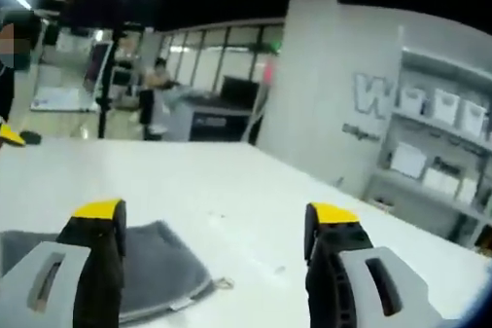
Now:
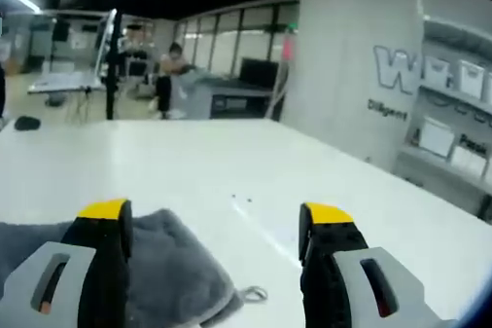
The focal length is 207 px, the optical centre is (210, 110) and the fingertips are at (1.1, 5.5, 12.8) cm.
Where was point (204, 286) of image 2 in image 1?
[191, 275]
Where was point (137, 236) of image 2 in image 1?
[135, 240]
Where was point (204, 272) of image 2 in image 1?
[191, 265]
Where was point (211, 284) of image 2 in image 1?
[196, 274]
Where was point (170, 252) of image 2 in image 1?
[166, 252]
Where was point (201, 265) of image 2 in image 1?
[189, 260]
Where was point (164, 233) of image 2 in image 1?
[160, 238]
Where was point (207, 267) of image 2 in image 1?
[193, 262]
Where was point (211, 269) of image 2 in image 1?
[196, 264]
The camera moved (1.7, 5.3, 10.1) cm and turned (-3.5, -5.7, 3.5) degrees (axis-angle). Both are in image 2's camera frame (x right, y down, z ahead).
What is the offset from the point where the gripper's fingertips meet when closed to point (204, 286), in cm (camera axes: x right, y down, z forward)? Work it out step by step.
Match in image 1: (191, 275)
Lens distortion: too large to triangulate
Estimated depth: about 15.9 cm
Right of the camera: about -0.7 cm
Down from the camera: about 18.7 cm
From the fingertips = (right, down, depth) - fingertips = (-0.7, 18.7, 15.9) - (1.1, 5.5, 12.8) = (-1.8, 13.2, 3.1) cm
Between the fingers? no
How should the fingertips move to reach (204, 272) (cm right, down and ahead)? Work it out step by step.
Match in image 1: (191, 265)
Lens distortion: too large to triangulate
Estimated depth: about 17.9 cm
Right of the camera: about -0.7 cm
Down from the camera: about 18.1 cm
From the fingertips = (right, down, depth) - fingertips = (-0.7, 18.1, 17.9) - (1.1, 5.5, 12.8) = (-1.8, 12.6, 5.1) cm
Between the fingers? no
